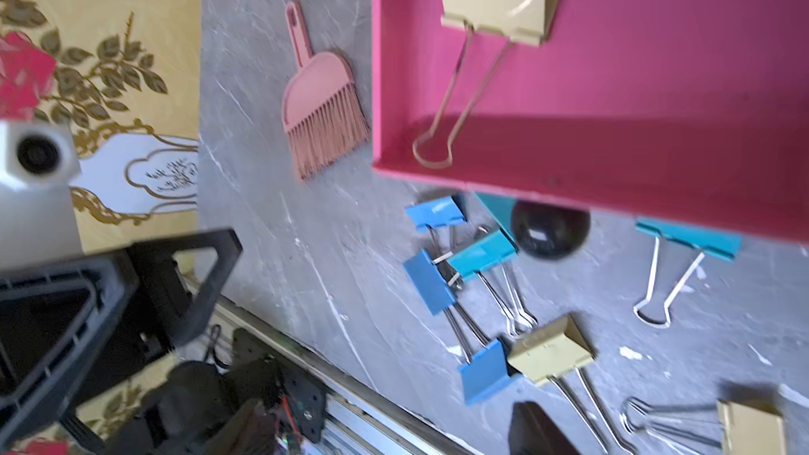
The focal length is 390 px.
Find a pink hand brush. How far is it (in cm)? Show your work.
Position in the image: (324, 104)
Opposite edges: (286, 4), (336, 160)
Apparent span = √((336 − 286)² + (160 − 4)²) = 164 px
Real span ≈ 20.0 cm
Distance = focal length × real span / apparent span = 390 × 20.0 / 164 = 47.6 cm
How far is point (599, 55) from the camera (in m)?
0.156
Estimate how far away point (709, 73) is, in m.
0.135
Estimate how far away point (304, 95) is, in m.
0.461
